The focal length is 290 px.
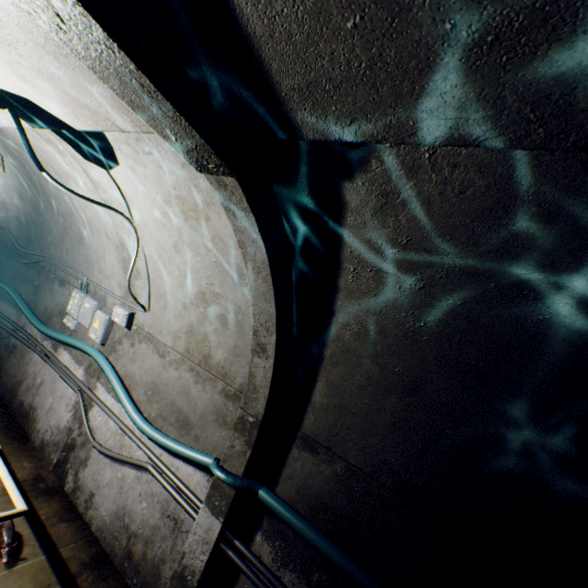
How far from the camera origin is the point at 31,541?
3.00 metres

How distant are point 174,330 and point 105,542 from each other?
2.44 metres

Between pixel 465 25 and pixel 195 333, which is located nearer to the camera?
pixel 465 25

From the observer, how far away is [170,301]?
3520 mm

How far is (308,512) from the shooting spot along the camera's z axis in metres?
2.46

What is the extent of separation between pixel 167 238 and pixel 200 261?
504 mm

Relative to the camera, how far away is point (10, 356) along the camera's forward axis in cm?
517

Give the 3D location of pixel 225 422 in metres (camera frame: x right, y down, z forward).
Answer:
(-0.70, 1.32, 3.02)

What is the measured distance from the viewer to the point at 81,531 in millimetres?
3324

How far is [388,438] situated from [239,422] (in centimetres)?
130

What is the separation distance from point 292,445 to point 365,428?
2.39 ft

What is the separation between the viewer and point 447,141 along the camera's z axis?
92cm

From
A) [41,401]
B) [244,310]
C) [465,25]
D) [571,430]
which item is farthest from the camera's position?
[41,401]

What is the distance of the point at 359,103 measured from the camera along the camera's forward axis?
0.93 meters

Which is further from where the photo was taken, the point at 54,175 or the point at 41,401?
the point at 41,401

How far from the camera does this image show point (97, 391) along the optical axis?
4.04 m

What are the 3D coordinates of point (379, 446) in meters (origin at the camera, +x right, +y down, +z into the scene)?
(0.66, 1.17, 2.25)

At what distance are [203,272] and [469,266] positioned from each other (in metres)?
2.35

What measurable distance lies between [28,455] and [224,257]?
13.8ft

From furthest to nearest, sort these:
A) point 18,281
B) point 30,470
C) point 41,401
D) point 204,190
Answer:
point 18,281
point 41,401
point 30,470
point 204,190

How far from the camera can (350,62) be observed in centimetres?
81

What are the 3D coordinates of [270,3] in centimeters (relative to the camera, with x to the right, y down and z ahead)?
(-6, -74, 75)

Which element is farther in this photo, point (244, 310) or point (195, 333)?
point (195, 333)
